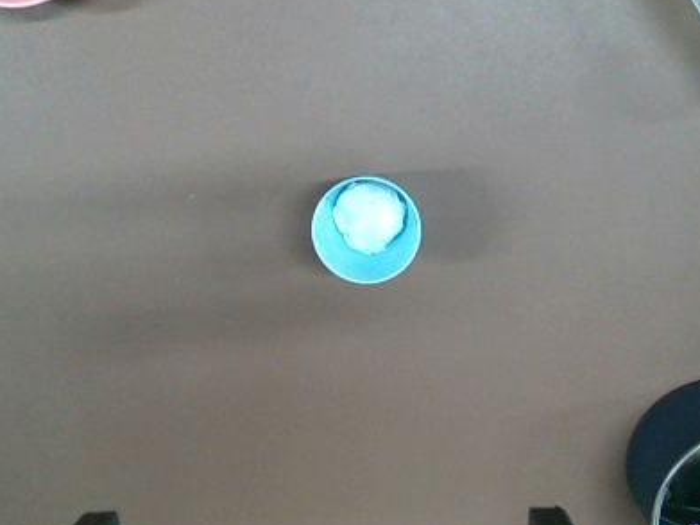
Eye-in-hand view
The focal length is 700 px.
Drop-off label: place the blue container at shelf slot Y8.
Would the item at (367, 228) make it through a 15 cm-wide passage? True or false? true
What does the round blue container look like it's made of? It looks like it's made of plastic.
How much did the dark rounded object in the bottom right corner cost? I can't tell what it cost from the photo.
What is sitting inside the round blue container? A pale, crumpled-looking lump is inside the round blue container.
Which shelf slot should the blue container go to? The blue container should go to shelf slot Y8.
